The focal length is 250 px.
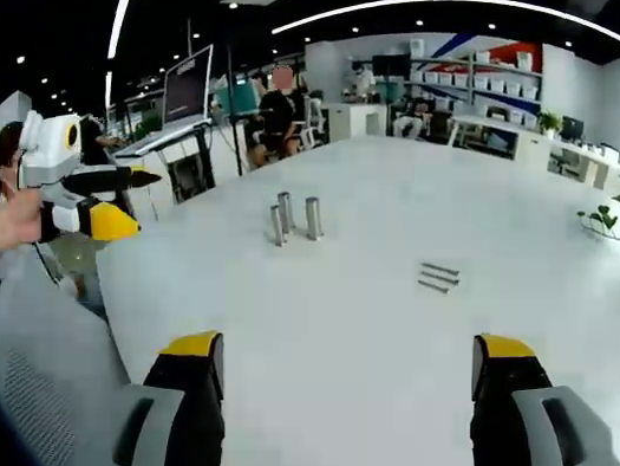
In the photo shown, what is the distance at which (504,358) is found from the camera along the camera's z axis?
70mm

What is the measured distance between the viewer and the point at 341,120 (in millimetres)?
3243

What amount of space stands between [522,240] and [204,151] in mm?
1002

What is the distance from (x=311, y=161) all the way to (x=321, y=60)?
17.746 ft

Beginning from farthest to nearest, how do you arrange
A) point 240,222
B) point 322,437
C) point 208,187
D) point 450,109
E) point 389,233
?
1. point 450,109
2. point 208,187
3. point 240,222
4. point 389,233
5. point 322,437

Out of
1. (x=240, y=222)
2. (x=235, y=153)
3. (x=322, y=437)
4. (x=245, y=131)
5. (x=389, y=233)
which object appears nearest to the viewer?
(x=322, y=437)

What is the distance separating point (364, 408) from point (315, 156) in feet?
2.53

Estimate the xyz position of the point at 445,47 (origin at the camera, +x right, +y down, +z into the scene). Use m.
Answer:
(2.700, -3.847, 3.570)

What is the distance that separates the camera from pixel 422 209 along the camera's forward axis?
44.3 cm

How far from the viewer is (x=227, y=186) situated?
2.106 feet

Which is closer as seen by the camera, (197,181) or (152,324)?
(152,324)

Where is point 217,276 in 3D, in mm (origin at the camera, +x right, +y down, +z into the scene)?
(-129, 60, 332)

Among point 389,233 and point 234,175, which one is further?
point 234,175

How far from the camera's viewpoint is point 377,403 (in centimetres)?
16.7

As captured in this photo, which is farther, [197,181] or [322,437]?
[197,181]

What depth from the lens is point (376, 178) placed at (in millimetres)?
605

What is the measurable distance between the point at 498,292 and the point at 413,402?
0.603 ft

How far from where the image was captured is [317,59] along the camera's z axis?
4761mm

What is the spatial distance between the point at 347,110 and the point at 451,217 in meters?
3.19

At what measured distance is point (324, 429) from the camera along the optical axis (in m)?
0.15

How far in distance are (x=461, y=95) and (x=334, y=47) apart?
2948mm

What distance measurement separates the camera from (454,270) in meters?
0.29

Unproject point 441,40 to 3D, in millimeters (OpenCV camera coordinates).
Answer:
(2619, -4030, 3554)
